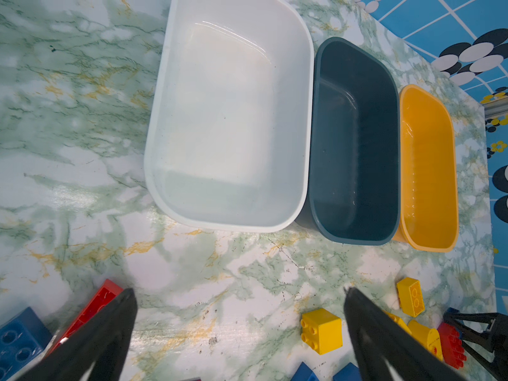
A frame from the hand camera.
Quick one: lateral offset from the jaws to the small blue brick seen at [2, 353]?
A. 172 millimeters to the right
B. 172 millimeters to the left
B
Robot, how far are your fingertips from the white tub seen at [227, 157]?
A. 303 millimeters
B. 185 millimeters
C. 69 millimeters
D. 113 millimeters
B
Would a 10 millimeters advance of the TCP along its approach vector fall short of the small blue brick seen at [2, 353]?
A. Yes
B. No
A
